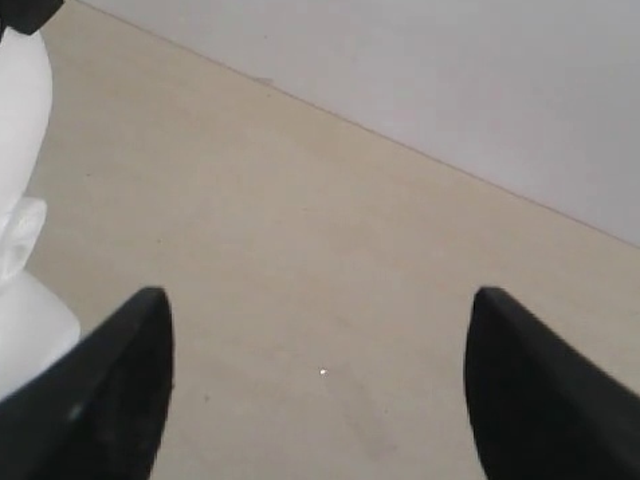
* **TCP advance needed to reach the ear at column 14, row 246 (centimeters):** 16.7
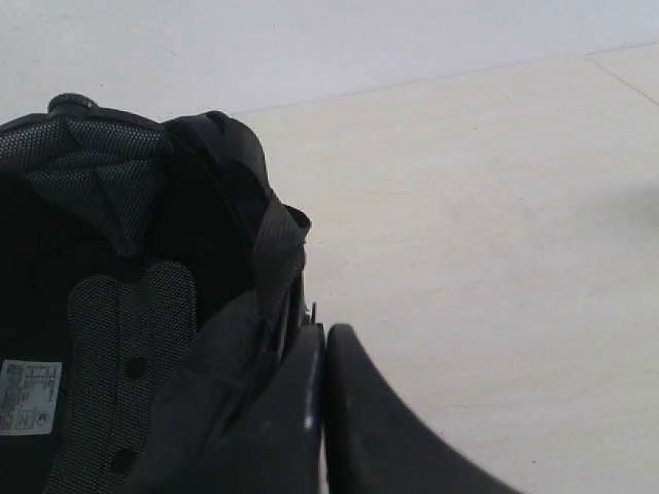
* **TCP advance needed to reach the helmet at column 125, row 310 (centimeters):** 17.1
